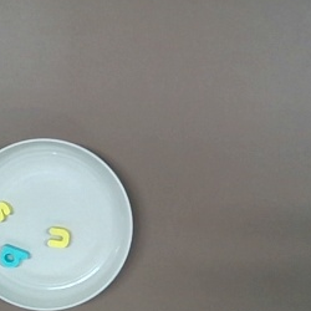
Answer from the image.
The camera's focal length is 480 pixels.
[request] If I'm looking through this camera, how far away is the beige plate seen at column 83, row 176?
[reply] about 55.0 centimetres
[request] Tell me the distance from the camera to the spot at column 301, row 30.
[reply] about 55.9 centimetres
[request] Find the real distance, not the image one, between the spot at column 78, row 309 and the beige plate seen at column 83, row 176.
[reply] about 16.4 centimetres
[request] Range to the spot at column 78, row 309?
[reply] about 57.6 centimetres
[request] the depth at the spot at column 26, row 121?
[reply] about 54.8 centimetres
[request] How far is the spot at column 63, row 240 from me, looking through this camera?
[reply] about 55.7 centimetres
